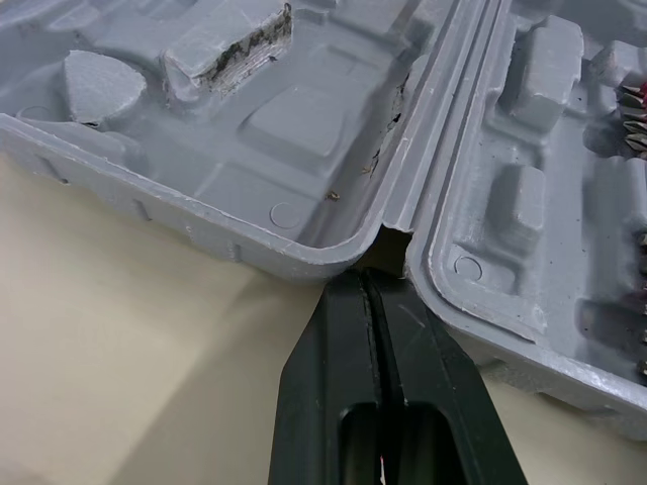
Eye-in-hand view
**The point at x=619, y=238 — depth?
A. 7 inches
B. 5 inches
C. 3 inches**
B. 5 inches

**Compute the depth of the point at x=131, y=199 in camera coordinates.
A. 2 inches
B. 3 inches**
B. 3 inches

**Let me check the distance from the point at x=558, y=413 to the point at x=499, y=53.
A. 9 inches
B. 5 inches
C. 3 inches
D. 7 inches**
B. 5 inches

